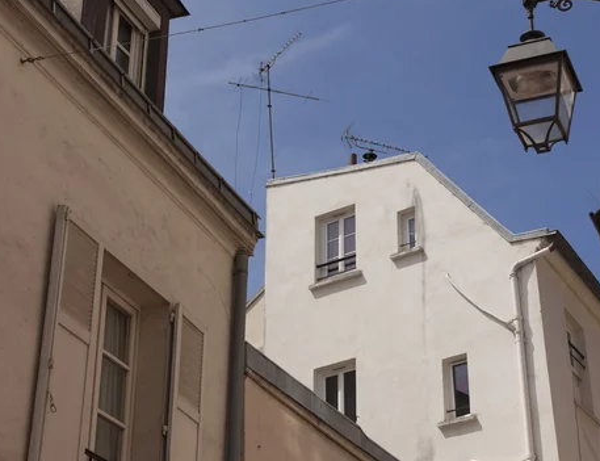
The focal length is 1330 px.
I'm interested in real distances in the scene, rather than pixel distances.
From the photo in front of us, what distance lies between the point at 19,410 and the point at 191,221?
3.25 meters

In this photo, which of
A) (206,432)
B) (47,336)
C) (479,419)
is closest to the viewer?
(47,336)

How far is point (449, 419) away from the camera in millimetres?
19515

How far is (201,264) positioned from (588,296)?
448 inches

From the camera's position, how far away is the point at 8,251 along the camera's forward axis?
8680 mm

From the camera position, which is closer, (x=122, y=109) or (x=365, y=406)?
(x=122, y=109)

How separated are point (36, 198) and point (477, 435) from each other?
1140cm

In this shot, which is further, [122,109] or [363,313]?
[363,313]

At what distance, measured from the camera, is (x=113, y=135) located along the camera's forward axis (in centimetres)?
1029

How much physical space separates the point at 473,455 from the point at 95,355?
34.5 feet

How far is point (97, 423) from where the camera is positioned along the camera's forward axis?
9675mm

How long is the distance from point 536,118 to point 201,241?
451 centimetres

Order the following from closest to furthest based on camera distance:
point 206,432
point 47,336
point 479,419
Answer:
point 47,336 < point 206,432 < point 479,419

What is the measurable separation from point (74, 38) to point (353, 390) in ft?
39.5

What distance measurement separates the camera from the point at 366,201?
21.7m

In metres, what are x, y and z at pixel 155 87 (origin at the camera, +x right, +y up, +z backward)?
(-1.27, 1.26, -11.65)

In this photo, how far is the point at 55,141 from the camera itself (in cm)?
947

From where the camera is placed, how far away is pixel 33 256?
352 inches

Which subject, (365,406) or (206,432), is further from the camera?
(365,406)

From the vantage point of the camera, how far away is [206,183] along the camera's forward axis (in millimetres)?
11457

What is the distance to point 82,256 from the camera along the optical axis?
9467 mm

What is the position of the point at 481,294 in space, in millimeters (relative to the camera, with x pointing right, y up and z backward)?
(2723, -967, -19946)

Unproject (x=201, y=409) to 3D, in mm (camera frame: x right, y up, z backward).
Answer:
(-795, -1441, -10755)
